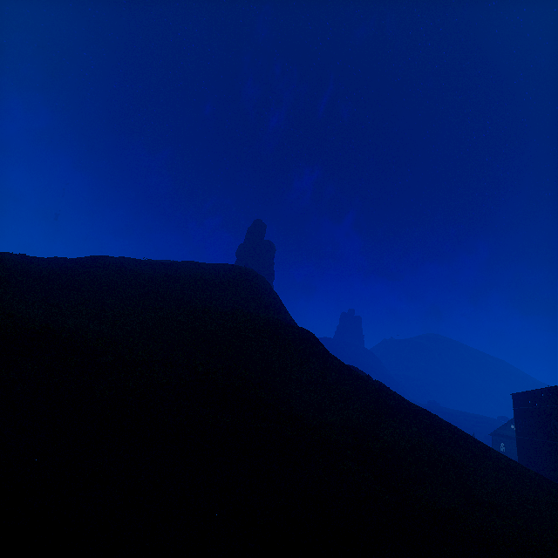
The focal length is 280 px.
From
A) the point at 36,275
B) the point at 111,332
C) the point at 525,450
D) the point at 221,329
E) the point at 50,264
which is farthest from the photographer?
the point at 525,450

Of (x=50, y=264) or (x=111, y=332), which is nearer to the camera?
(x=111, y=332)

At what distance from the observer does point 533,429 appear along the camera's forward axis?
125ft

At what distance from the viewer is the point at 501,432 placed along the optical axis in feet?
225

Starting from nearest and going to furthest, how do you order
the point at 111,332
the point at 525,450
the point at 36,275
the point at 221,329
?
1. the point at 111,332
2. the point at 221,329
3. the point at 36,275
4. the point at 525,450

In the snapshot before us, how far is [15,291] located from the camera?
21141 millimetres

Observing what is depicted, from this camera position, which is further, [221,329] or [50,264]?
[50,264]

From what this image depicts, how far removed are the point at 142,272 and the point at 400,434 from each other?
3342 cm

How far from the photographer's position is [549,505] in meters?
17.2

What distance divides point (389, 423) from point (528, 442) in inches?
1265

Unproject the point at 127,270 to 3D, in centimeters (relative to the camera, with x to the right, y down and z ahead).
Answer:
(-1943, -106, 3584)

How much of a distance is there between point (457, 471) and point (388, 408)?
22.3ft

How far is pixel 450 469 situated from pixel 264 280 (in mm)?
37063

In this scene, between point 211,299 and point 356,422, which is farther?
point 211,299

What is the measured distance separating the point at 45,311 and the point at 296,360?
19.9 meters

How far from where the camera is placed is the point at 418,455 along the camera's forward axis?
1881 cm

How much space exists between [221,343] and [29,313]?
12.4 metres

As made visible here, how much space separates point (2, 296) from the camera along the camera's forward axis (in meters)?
19.4

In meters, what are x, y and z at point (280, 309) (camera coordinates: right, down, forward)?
(0.20, 4.70, 42.38)

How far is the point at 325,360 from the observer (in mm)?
28234

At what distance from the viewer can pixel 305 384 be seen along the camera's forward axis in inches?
964

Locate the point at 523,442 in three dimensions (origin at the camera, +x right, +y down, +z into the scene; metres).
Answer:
(35.39, 23.66, 40.38)

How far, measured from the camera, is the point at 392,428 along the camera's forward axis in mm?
22344
